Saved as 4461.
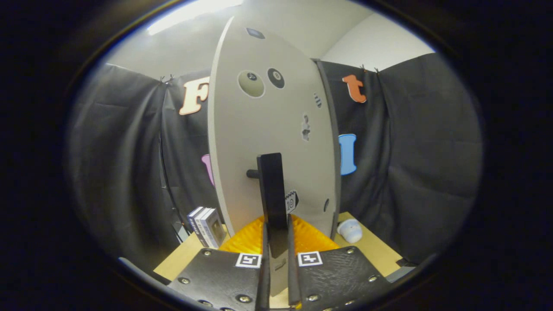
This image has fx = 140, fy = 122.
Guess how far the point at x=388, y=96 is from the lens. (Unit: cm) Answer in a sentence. The point at x=388, y=96 has a depth from the camera of 33 centimeters.
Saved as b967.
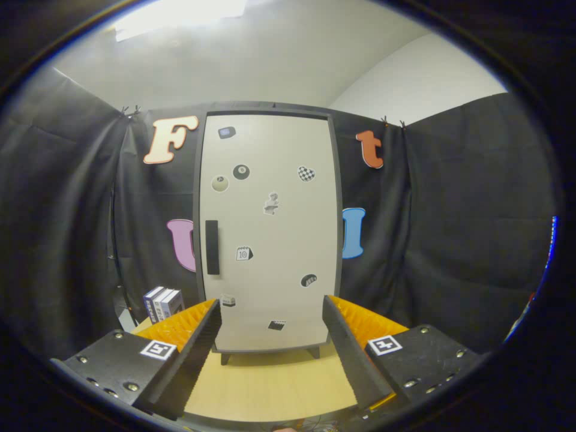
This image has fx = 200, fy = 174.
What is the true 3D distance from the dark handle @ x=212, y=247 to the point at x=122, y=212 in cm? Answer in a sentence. Taking depth into account, the dark handle @ x=212, y=247 and the point at x=122, y=212 are 70 centimeters apart.
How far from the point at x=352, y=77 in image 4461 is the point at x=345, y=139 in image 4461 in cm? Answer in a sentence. The real-world distance between the point at x=345, y=139 in image 4461 and the point at x=352, y=77 in image 4461 is approximately 24 centimeters.
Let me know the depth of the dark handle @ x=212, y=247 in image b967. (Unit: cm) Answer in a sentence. The range from the camera to the dark handle @ x=212, y=247 in image b967 is 37 centimeters.
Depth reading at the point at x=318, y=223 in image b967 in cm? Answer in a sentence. Judging by eye, the point at x=318, y=223 in image b967 is 43 centimeters from the camera.
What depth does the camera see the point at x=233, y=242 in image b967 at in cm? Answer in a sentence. The estimated depth of the point at x=233, y=242 in image b967 from the camera is 38 centimeters.
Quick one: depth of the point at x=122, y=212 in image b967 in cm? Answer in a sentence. Along the camera's viewing axis, the point at x=122, y=212 in image b967 is 68 centimeters out.
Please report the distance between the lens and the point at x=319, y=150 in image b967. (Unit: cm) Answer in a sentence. Along the camera's viewing axis, the point at x=319, y=150 in image b967 is 44 centimeters out.
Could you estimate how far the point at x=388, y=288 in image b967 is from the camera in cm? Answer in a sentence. The estimated depth of the point at x=388, y=288 in image b967 from the camera is 99 centimeters.
